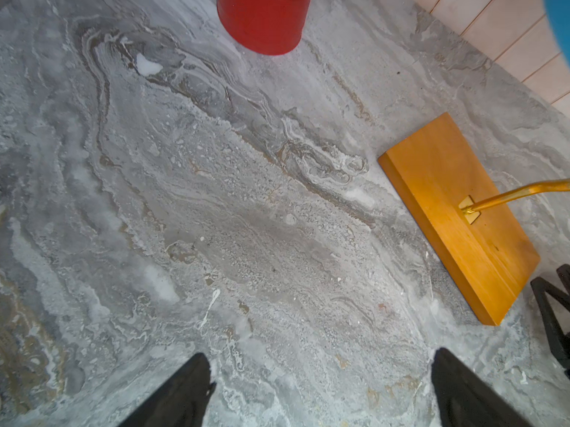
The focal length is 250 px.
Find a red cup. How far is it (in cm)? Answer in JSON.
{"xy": [262, 19], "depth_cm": 23.1}
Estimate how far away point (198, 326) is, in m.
0.19
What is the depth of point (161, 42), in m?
0.23
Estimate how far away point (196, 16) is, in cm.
24.8
